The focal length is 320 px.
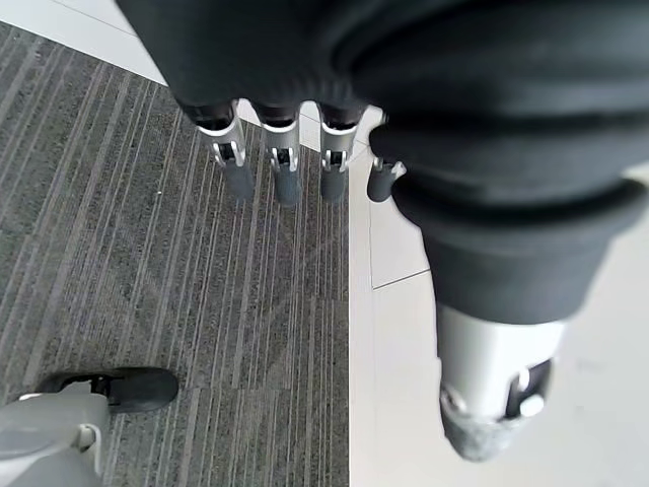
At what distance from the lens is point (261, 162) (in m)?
0.79

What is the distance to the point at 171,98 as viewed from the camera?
71.3cm

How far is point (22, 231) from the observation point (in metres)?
0.50

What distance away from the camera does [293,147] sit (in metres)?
0.15

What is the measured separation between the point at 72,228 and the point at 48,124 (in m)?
0.21

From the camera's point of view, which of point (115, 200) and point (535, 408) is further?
point (115, 200)

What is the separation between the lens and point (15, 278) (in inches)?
18.95

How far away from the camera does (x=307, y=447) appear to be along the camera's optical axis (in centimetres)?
63.1

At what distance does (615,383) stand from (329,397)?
49.6 cm

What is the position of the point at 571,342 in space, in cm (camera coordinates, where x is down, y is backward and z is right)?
(9.7, -37.6, 28.8)

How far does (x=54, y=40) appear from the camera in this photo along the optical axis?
61.8 centimetres

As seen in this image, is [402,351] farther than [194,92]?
Yes

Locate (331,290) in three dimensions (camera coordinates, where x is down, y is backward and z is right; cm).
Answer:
(7.3, -77.2, 0.1)

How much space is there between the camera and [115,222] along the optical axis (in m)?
0.58

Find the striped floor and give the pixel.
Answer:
(151,264)

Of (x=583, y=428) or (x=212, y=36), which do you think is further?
(x=583, y=428)

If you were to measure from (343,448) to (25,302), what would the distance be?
62.4cm

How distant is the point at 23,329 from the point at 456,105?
65.0cm
